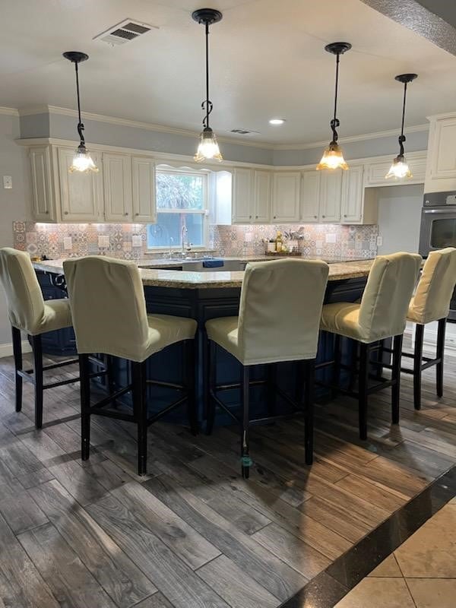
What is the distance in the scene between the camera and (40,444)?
273 cm

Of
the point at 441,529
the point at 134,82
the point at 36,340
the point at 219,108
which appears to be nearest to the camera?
the point at 441,529

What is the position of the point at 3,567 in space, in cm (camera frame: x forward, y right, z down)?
(175, -90, 105)

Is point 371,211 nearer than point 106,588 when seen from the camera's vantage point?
No

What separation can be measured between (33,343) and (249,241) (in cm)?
431

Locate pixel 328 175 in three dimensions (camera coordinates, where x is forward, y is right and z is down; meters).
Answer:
(6.08, 1.40, -1.78)

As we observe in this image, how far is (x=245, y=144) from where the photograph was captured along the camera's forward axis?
618 cm

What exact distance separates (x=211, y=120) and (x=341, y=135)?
1872 millimetres

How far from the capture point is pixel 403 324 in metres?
2.84

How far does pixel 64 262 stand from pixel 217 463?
1.40 meters

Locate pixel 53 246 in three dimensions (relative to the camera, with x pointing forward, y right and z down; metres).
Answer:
(4.81, -1.92, -0.63)

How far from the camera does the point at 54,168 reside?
4.46 meters

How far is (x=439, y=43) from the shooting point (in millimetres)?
2273

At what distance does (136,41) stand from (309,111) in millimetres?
2268

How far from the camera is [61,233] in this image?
15.9 ft

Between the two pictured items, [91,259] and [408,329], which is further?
[408,329]

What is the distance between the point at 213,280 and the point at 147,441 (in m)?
1.12

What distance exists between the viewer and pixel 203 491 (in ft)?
7.37

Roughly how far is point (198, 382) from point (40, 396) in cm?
106

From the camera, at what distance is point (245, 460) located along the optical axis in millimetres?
2355

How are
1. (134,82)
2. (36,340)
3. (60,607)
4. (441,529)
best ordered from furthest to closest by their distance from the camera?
(134,82)
(36,340)
(441,529)
(60,607)

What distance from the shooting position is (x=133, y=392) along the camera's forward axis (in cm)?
273

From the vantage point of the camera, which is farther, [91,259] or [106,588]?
[91,259]
